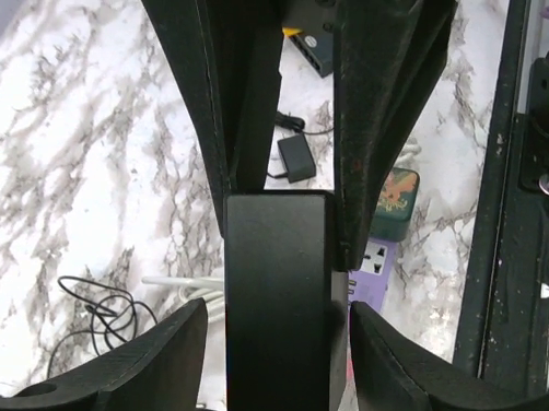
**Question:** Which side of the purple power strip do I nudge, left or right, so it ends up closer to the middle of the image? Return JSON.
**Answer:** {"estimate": "right"}

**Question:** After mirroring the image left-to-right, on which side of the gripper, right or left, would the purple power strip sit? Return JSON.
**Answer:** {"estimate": "left"}

